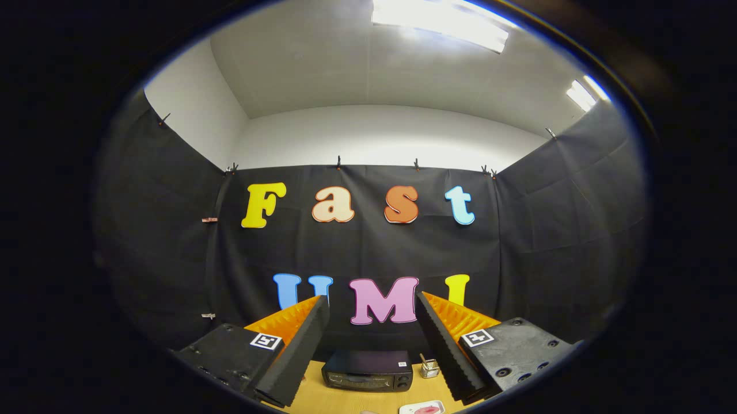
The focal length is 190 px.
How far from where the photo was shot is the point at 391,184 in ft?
3.325

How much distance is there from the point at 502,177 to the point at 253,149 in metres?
2.173

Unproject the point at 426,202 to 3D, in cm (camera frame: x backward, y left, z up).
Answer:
(-99.4, -28.9, 4.8)

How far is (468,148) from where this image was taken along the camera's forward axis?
158.8 cm

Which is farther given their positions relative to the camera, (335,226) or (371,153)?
(371,153)

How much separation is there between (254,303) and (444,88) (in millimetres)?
2589

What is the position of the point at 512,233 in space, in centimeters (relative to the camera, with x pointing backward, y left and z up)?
(-85.9, -81.6, -16.3)

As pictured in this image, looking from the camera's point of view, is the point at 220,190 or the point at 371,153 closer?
the point at 220,190

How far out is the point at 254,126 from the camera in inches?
61.51

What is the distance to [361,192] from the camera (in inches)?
38.93

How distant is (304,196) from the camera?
945 mm

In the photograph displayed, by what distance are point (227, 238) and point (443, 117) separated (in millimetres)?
2304

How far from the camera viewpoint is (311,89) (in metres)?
1.413

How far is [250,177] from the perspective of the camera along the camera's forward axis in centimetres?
93.2

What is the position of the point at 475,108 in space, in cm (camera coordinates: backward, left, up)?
(-164.6, -122.4, 140.3)

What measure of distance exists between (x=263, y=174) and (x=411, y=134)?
132.5cm

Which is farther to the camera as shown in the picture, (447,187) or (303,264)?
(447,187)

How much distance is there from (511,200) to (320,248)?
45.44 inches

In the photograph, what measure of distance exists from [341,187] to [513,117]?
99.95 inches

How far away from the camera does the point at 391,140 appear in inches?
60.84

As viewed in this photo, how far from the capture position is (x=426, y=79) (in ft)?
4.371
